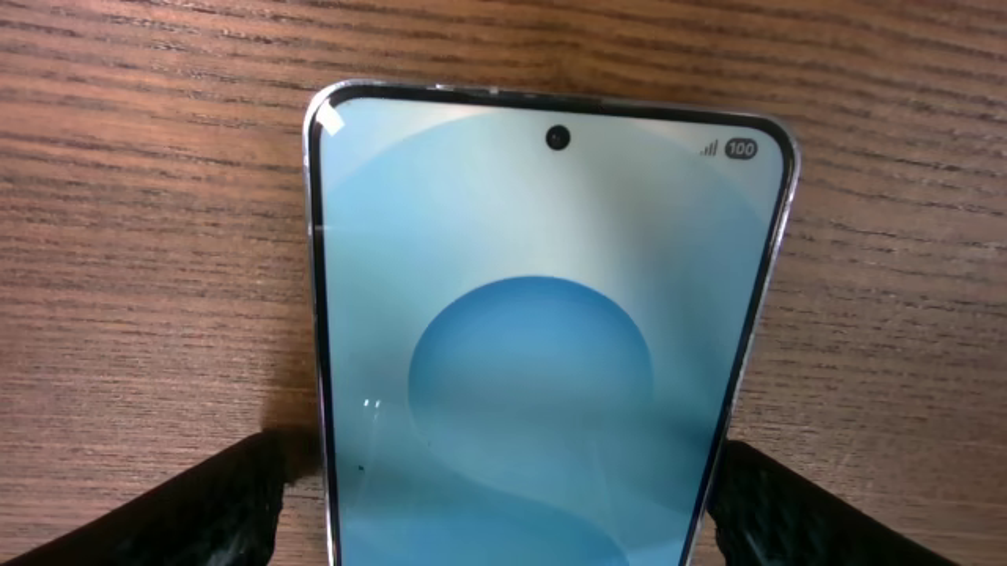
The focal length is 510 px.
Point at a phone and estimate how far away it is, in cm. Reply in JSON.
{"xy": [546, 228], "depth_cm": 7.7}
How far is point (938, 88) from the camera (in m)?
0.081
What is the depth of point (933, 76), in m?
0.080
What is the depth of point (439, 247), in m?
0.077
